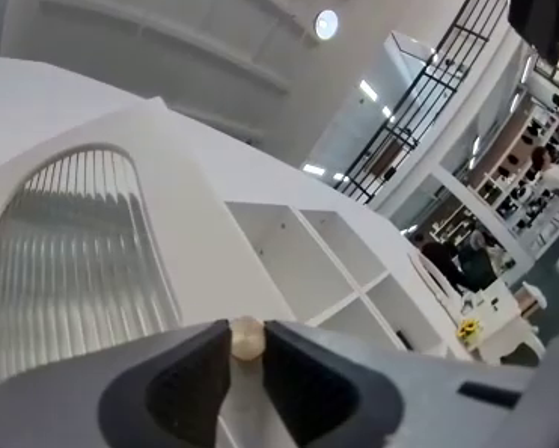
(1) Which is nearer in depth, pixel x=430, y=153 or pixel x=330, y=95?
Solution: Pixel x=430, y=153
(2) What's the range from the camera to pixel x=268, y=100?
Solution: 5.52 m
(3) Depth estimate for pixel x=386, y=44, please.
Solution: 4.43 m
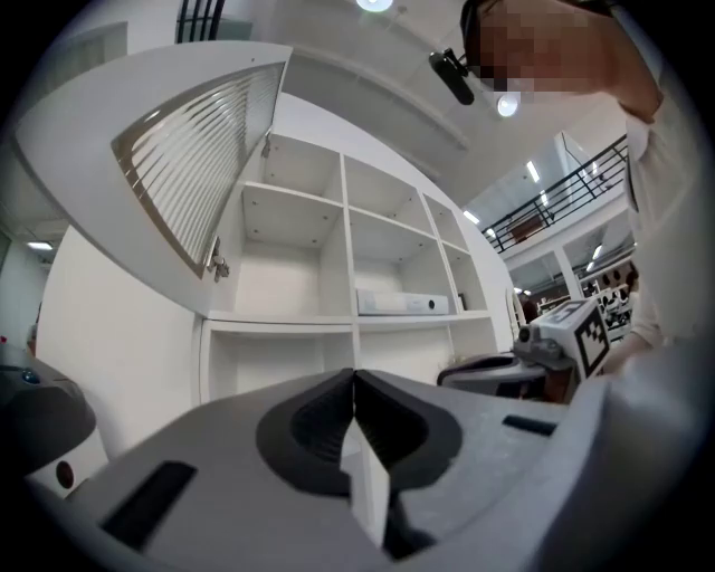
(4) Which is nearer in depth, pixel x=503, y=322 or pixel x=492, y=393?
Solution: Pixel x=492, y=393
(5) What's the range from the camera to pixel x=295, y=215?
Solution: 0.45 m
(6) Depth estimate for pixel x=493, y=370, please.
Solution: 0.12 m
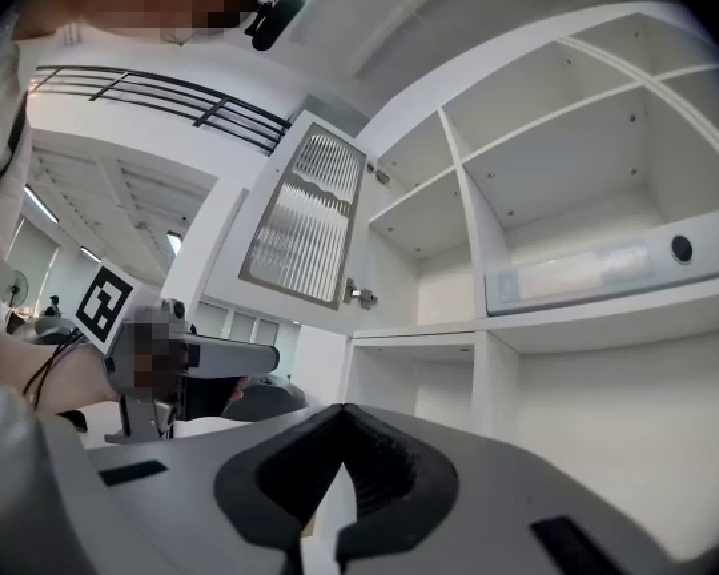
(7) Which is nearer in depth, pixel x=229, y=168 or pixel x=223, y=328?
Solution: Pixel x=229, y=168
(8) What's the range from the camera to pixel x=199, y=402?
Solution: 0.14 m
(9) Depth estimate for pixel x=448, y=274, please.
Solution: 0.58 m
